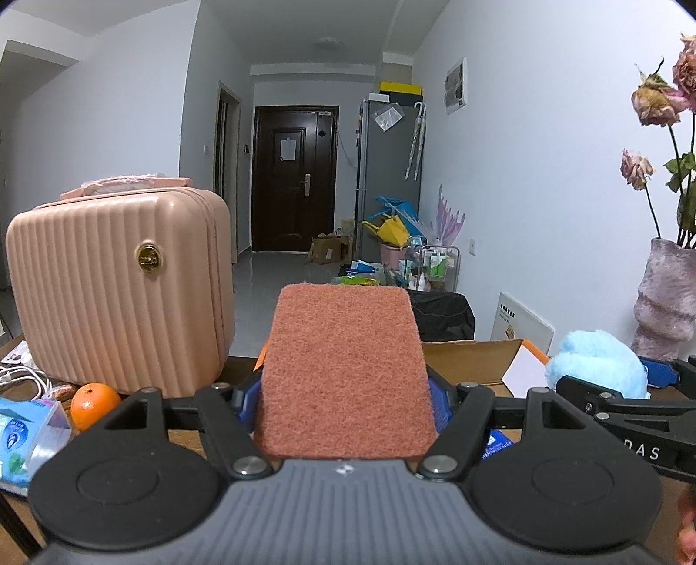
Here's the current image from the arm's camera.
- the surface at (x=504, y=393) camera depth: 0.4 metres
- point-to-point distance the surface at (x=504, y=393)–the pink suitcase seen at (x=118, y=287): 0.5 metres
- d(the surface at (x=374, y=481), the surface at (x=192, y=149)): 2.9 metres
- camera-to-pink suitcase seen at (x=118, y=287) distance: 0.3 metres
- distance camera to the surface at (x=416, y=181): 2.7 metres
